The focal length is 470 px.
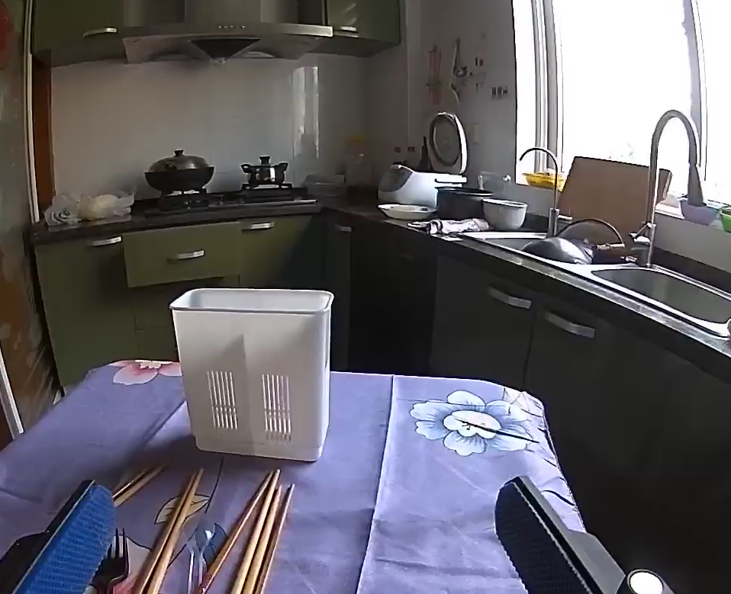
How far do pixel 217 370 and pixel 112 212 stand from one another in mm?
1842

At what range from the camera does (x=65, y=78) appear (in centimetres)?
186.2

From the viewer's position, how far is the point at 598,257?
116.2cm

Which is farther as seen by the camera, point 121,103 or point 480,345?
point 121,103

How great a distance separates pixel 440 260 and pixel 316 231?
89.3cm

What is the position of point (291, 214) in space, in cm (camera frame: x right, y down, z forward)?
(-31.4, -35.9, 199.7)

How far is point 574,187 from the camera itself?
4.730 feet

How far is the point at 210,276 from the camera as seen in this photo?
72.32 inches

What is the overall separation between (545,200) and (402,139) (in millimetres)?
939

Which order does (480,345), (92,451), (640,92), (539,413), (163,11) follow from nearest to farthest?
(92,451) < (539,413) < (480,345) < (640,92) < (163,11)

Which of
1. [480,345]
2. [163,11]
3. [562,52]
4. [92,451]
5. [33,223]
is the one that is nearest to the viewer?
[92,451]

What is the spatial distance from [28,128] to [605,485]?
2.37m

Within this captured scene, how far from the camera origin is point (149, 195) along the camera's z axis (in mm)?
2184

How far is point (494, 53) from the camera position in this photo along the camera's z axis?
67.77 inches

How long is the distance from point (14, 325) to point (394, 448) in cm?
154.0

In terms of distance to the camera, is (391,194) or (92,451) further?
(391,194)

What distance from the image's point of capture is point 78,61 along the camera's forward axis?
1.83 m

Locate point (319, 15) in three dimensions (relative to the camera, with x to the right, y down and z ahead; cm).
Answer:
(-17.5, -140.5, 202.7)

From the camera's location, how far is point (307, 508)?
1.228 ft

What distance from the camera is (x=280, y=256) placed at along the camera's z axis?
79.64 inches

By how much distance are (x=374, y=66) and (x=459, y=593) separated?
265.3cm

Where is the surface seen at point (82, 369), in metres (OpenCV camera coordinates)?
(-1.256, 0.298, 1.804)
